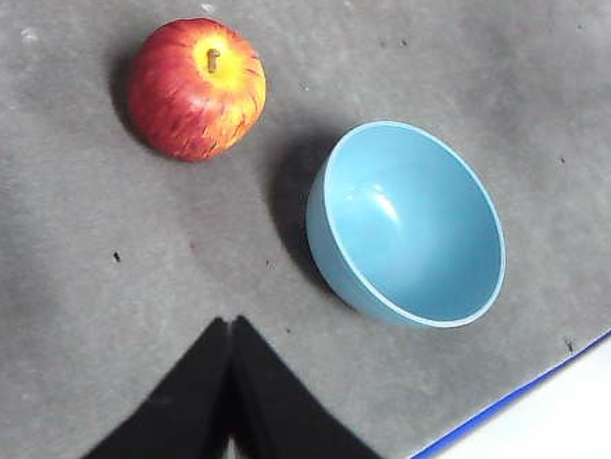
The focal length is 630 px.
Check: the apple seen at (197,86) lies to the left of the end effector?
A) No
B) Yes
-> B
As viewed from the wrist camera, by how much is the blue strip seen at (438,445) above or below the gripper's line?
A) 19.8 cm up
B) 19.8 cm down
-> B
How far would the fingers have to move in a straight line to touch the bowl seen at (404,228)?
A) 18.8 cm
B) 30.7 cm
-> B
How far forward must the end effector still travel before its fingertips draw level with the apple seen at (197,86)?
A) 11.7 cm
B) 21.1 cm
-> B
L/R offset to the blue strip seen at (438,445) from the tips?
A) 11.7 cm right
B) 11.7 cm left
-> A
How far is the blue strip seen at (438,445) from where the picture was taken?
A) 52.6 cm
B) 36.3 cm
-> B
